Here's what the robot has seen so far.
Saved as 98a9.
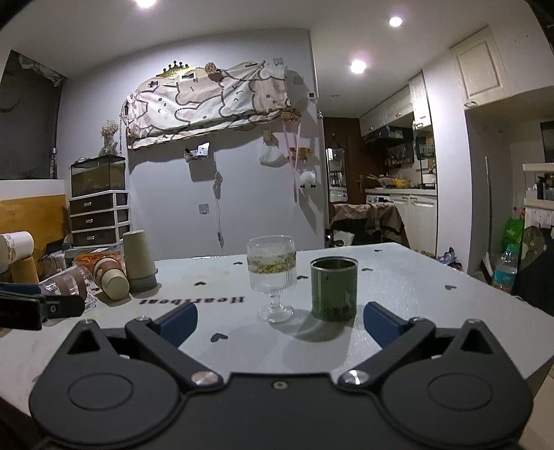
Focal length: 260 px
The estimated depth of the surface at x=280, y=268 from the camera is 347 mm.
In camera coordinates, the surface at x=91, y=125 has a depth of 1167 mm.
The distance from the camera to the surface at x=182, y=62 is 1156 mm.
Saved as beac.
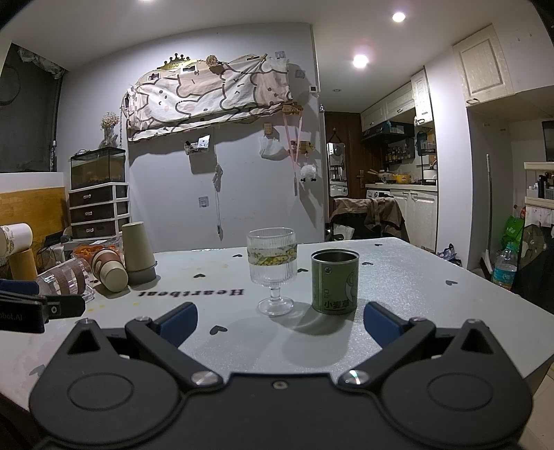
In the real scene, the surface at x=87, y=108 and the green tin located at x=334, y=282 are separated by 1778 mm, point to point.
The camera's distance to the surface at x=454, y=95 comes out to 1286 mm.
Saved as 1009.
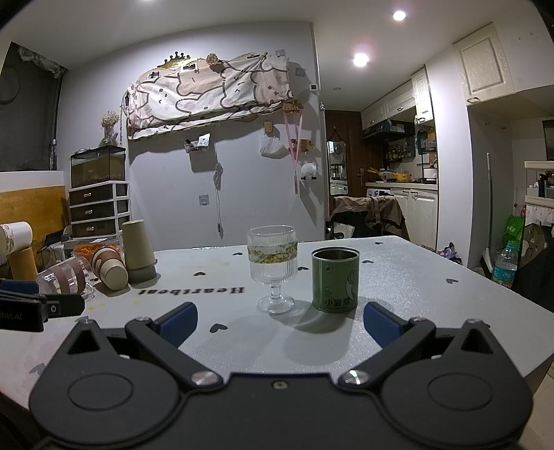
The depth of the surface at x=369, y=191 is 3123 mm.
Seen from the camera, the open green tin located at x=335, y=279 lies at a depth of 345 mm.
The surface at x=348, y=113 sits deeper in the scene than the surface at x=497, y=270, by 2035 mm.
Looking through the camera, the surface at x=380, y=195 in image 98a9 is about 2899 mm away.
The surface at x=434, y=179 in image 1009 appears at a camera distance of 1834 mm.
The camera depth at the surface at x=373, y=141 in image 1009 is 3241 mm.
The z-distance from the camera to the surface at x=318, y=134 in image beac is 1279 mm.
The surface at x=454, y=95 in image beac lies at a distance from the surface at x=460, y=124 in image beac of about 225 mm.
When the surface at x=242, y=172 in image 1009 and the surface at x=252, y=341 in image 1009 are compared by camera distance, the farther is the surface at x=242, y=172 in image 1009.
